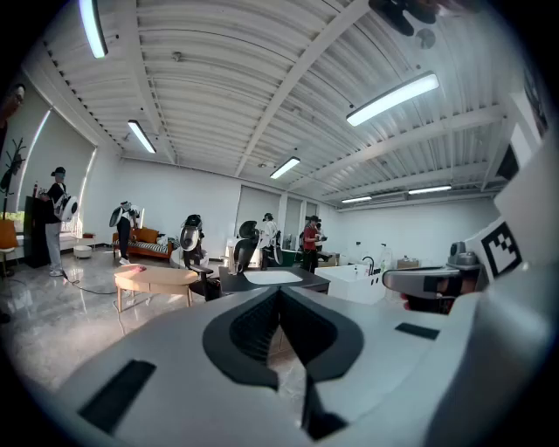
Where along the depth axis is point (290, 265), counting from the camera? I need it in metres. Round it. 4.3 metres
which one closer to camera, point (203, 187) or point (227, 140)? Point (227, 140)
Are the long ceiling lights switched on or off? Switched on
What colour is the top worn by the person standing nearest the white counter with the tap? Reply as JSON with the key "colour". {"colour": "red"}
Tell me the distance from the viewpoint to point (253, 117). I need it in metres. Round it. 1.8 metres
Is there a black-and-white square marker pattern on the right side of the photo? Yes, there is a black-and-white square marker on the white surface at the right.
Out of point (174, 307) and the spot at (272, 277), which is closer in? The spot at (272, 277)
